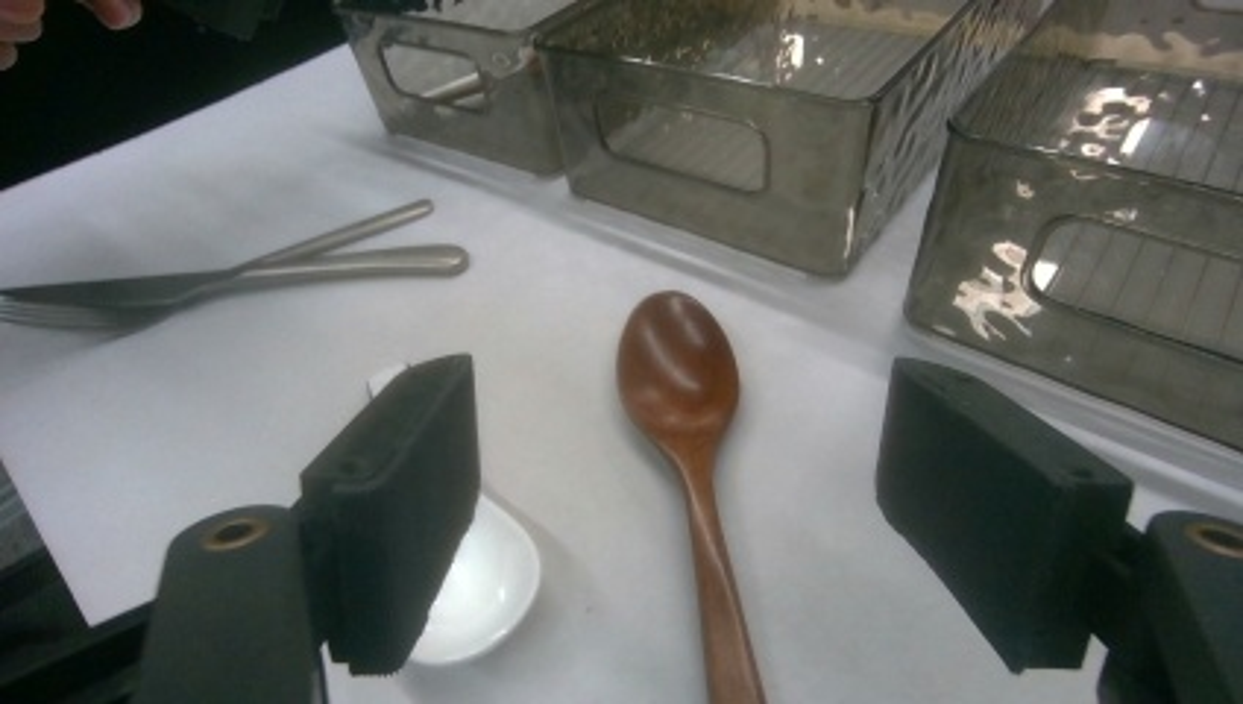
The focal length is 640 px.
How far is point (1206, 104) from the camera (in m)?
0.31
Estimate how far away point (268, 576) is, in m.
0.06
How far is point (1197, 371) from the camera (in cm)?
17.6
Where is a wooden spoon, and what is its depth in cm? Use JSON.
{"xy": [681, 397], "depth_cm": 20.7}
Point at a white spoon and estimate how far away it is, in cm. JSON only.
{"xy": [479, 579], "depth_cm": 18.6}
